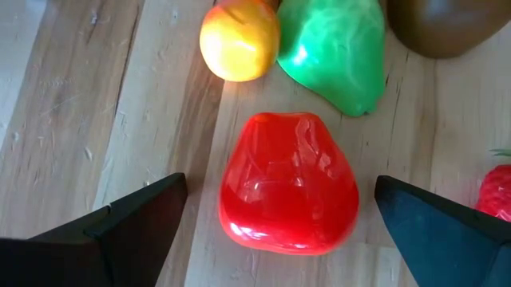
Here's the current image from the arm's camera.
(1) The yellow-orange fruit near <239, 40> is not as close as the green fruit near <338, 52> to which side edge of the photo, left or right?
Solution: right
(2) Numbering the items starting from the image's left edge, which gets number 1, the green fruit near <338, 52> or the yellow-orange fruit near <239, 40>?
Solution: the yellow-orange fruit
